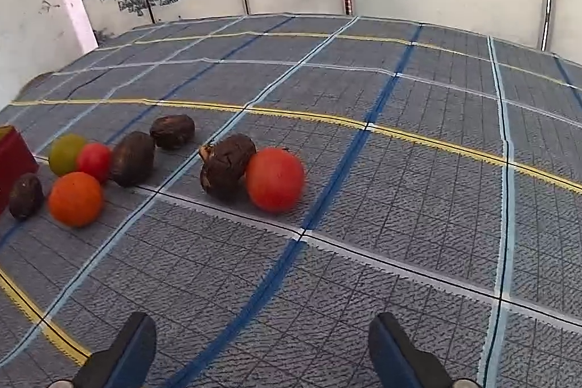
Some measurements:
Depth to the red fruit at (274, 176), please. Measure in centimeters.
17.7 centimeters
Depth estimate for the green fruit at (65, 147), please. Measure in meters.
0.240 meters
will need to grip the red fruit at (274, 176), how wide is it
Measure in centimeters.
3.1 centimeters
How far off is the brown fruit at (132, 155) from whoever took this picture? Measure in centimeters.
21.8 centimeters
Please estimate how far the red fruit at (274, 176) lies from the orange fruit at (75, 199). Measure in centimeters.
12.5 centimeters
